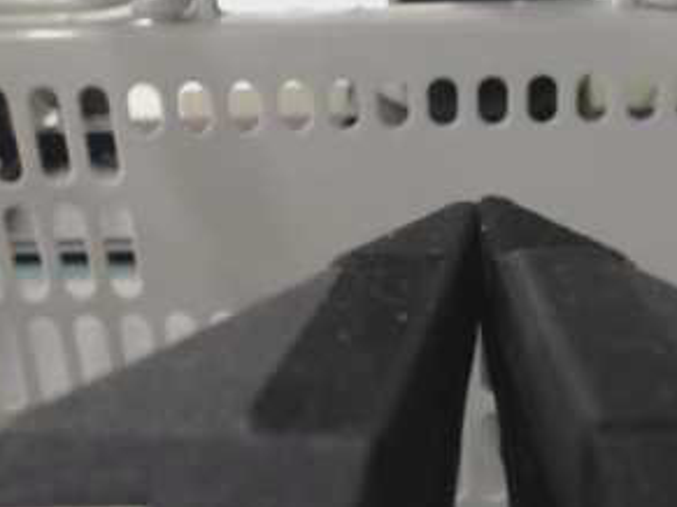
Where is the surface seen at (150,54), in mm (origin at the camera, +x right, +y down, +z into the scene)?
(-59, -62, 475)

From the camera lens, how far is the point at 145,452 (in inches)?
3.32

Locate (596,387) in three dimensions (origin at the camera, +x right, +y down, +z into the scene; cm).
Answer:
(1.6, 0.8, 9.4)

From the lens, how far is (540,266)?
0.123 m

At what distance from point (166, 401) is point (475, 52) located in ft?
1.292

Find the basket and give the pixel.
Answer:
(419, 52)

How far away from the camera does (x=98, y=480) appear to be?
8.3cm

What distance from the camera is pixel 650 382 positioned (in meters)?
0.094

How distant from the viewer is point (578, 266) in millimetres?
124

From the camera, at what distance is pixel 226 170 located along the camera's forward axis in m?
0.492

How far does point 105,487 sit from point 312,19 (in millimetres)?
399

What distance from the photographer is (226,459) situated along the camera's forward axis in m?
0.084

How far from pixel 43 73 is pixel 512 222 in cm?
35.6

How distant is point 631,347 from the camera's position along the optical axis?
10.1 centimetres
